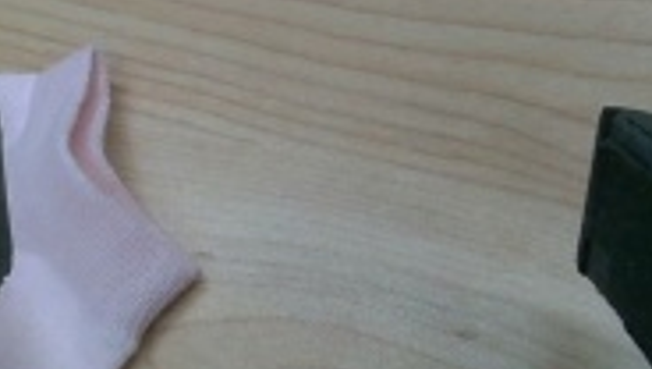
Prompt: Can you see whether the surface at column 625, row 221 or the surface at column 168, row 147 is farther from the camera?
A. the surface at column 168, row 147
B. the surface at column 625, row 221
Response: A

Prompt: How much is the distance from the surface at column 65, row 147 to the surface at column 536, row 143?
A. 19 millimeters
B. 41 millimeters
C. 90 millimeters
Response: C

Prompt: Could you estimate how far the surface at column 65, row 147 is from the camera?
A. 54 millimeters
B. 32 millimeters
C. 149 millimeters
D. 89 millimeters
Response: C

Prompt: Measure how far the surface at column 278, row 90 and the surface at column 168, row 147 are from each other.
A. 12 millimeters
B. 26 millimeters
C. 117 millimeters
D. 55 millimeters
Response: B

